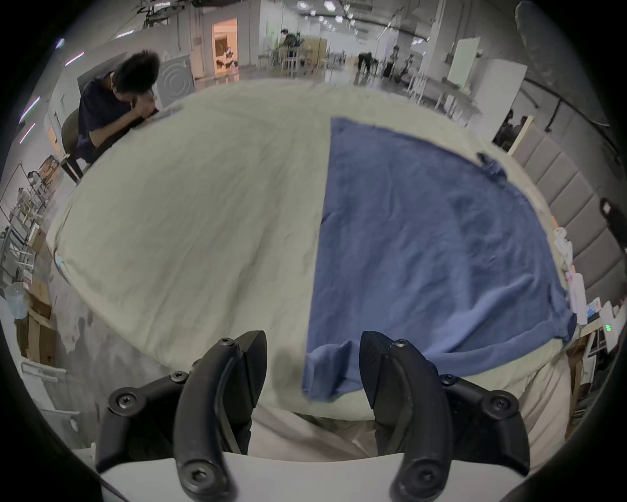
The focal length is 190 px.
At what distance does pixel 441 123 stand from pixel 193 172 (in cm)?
84.7

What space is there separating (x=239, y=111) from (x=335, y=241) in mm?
432

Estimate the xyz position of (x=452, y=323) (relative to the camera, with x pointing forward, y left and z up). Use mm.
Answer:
(138, -133, -69)

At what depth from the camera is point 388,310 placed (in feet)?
0.475

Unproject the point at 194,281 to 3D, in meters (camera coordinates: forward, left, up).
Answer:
(0.142, 0.105, -0.026)

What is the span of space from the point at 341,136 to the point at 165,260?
32.6cm

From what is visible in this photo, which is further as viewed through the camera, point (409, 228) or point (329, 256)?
point (409, 228)

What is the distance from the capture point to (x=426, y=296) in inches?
6.00

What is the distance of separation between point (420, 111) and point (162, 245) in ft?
3.116

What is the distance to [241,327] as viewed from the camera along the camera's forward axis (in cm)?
12.9

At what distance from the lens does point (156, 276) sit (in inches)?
5.45

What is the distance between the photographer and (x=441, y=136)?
1.325 feet

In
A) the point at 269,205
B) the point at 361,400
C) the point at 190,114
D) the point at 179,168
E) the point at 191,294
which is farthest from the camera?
the point at 190,114

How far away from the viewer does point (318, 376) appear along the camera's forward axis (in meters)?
0.112

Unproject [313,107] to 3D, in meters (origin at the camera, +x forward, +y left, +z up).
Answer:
(0.377, -0.001, 0.362)

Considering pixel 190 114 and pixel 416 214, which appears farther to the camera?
pixel 190 114

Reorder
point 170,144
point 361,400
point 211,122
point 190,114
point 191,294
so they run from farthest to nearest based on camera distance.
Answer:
point 190,114 → point 211,122 → point 170,144 → point 191,294 → point 361,400

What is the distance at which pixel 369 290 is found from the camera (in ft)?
0.500

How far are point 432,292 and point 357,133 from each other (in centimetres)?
30.8

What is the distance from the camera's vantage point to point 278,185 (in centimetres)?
20.9

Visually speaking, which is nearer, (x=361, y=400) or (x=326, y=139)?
(x=361, y=400)

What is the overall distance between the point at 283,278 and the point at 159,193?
0.223 meters

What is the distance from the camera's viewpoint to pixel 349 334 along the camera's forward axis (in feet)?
0.439
